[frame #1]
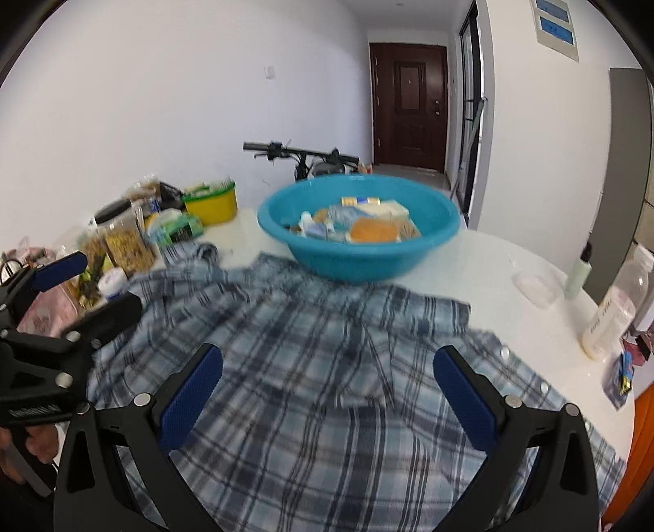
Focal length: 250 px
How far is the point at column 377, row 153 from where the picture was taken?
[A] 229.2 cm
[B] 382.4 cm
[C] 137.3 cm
[B] 382.4 cm
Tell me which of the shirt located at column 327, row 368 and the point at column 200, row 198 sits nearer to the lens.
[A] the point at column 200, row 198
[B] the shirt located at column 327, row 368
[B] the shirt located at column 327, row 368
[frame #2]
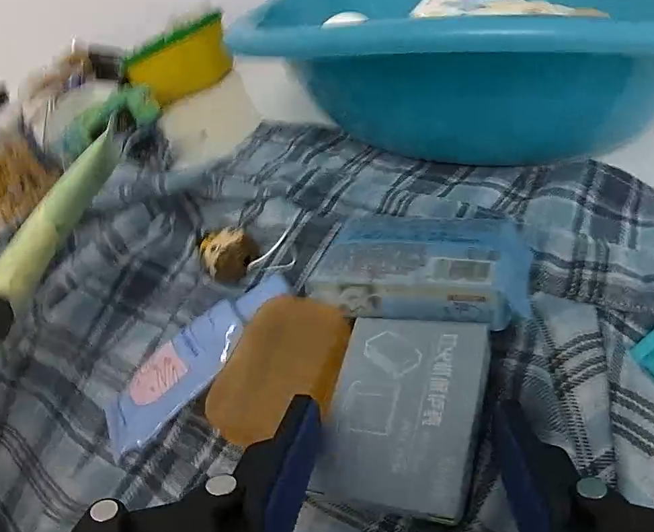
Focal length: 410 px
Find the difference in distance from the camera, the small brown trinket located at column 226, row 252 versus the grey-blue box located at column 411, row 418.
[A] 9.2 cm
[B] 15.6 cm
[A] 9.2 cm
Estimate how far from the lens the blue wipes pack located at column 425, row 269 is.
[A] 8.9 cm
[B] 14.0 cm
[B] 14.0 cm
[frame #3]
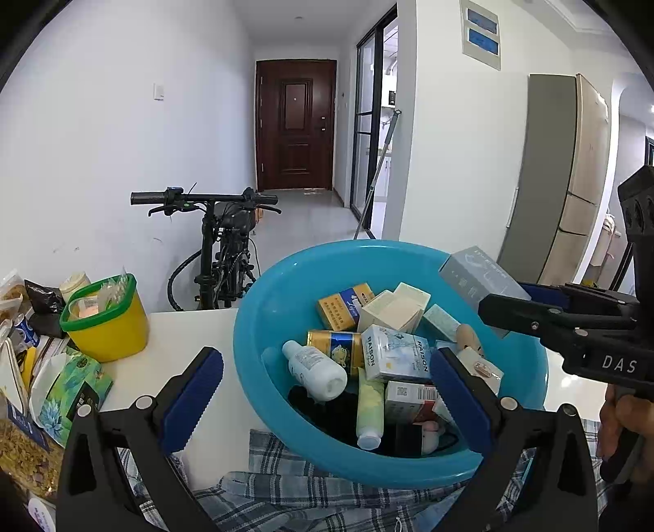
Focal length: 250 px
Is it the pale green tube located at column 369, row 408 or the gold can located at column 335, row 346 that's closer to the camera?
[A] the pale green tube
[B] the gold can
[A] the pale green tube
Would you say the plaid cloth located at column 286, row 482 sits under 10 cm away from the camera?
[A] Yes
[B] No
[B] No
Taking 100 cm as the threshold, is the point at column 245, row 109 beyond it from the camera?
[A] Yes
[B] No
[A] Yes
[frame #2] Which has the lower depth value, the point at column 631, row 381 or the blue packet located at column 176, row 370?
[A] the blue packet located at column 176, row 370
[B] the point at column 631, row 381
[B] the point at column 631, row 381
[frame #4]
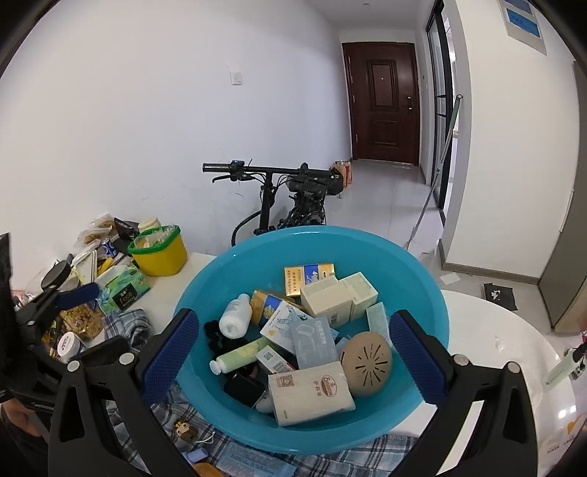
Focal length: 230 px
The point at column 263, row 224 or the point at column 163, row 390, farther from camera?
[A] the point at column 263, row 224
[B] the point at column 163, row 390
[A] the point at column 263, row 224
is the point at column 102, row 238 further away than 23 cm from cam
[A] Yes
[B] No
[A] Yes
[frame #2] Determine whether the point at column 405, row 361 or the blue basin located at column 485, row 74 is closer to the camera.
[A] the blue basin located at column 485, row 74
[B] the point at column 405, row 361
[B] the point at column 405, row 361
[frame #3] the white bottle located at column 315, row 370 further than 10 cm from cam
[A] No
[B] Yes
[B] Yes
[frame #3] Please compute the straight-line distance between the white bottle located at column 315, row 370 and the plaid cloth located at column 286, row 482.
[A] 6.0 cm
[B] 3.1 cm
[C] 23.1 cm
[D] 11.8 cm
[D] 11.8 cm
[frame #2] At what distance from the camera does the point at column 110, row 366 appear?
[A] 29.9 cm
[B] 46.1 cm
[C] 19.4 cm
[C] 19.4 cm
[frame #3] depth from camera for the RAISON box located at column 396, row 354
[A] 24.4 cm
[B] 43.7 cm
[A] 24.4 cm
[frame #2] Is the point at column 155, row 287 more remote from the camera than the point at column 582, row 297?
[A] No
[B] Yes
[B] Yes
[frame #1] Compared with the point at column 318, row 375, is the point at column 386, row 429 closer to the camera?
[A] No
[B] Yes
[B] Yes
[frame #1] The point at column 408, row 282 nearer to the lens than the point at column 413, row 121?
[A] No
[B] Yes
[B] Yes
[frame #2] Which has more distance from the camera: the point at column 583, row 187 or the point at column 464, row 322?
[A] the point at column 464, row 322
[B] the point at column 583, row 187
[B] the point at column 583, row 187
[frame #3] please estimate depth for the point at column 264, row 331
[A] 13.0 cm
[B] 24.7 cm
[B] 24.7 cm
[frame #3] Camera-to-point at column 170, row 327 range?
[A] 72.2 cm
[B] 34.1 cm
[B] 34.1 cm
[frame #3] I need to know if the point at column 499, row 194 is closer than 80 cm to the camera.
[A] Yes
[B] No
[B] No
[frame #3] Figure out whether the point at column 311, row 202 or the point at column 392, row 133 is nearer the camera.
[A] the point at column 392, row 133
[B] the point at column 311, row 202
[A] the point at column 392, row 133
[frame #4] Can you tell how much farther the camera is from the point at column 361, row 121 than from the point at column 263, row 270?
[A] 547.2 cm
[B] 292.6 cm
[B] 292.6 cm
